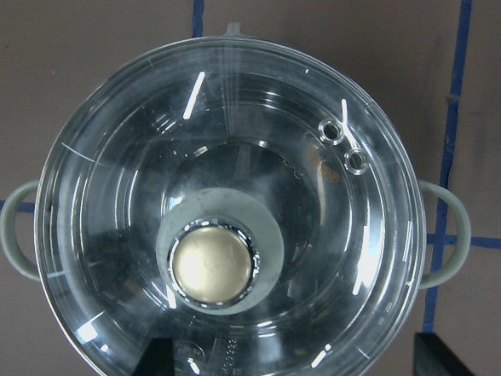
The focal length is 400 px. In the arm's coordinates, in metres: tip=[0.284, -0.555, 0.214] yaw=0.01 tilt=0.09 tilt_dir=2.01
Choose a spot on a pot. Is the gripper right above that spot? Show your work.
Pot: at (228, 209)
Spot straight below the gripper: (283, 255)
Gap right in the picture: about -0.028 m
Gap up in the picture: about 0.053 m
Picture right, in the arm's axes = (cos(yaw), sin(yaw)) = (cos(0.01), sin(0.01)) = (1.000, 0.010)
Picture up, in the arm's axes = (-sin(yaw), cos(yaw)) = (-0.010, 1.000)
Move = gap right * picture right + gap up * picture up = -0.028 * (1.000, 0.010) + 0.053 * (-0.010, 1.000) = (-0.029, 0.053) m
Target = tip + move = (0.284, -0.555) + (-0.029, 0.053) = (0.255, -0.502) m
Length of the move = sqrt((-0.029)^2 + 0.053^2) = 0.060 m
Lined up (within 0.02 m)? 0.060 >= 0.02, so no
